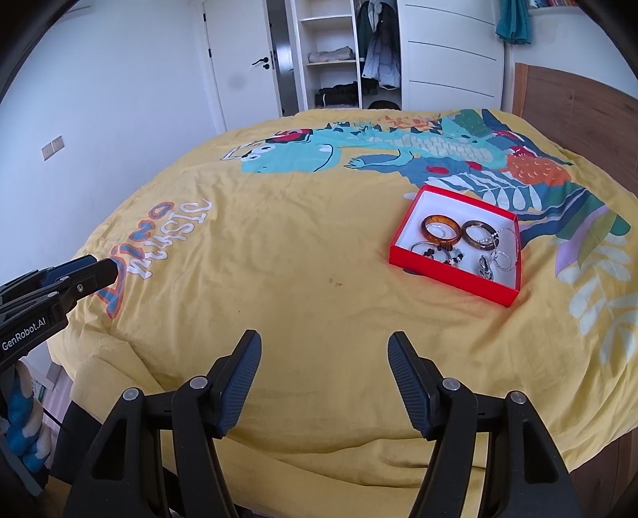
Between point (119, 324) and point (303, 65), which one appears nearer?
point (119, 324)

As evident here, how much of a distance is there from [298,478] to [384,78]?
72.37 inches

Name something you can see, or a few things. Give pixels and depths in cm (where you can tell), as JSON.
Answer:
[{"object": "amber bangle", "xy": [440, 230]}, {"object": "yellow dinosaur bedspread", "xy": [279, 279], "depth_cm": 35.4}, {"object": "red jewelry box", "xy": [451, 275], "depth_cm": 30.6}, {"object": "darker bangle", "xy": [479, 235]}]

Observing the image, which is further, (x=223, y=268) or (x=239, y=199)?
(x=239, y=199)

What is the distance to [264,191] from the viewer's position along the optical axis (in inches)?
21.68

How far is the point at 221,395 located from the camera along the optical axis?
0.069 m

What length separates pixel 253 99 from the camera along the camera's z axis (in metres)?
1.703

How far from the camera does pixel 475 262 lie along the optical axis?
340mm

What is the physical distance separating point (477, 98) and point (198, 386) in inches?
75.89

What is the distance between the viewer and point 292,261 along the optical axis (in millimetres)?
379

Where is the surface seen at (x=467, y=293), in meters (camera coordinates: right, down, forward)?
(0.199, 0.031, 0.303)

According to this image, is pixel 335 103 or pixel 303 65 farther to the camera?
pixel 335 103

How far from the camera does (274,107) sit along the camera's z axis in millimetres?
1675

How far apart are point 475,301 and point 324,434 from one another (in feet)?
0.839

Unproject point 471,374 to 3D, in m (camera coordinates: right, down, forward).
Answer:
(0.164, 0.115, 0.222)

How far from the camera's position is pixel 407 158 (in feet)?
2.016

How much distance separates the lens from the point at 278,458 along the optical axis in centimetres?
19.4

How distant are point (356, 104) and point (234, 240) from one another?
62.19 inches
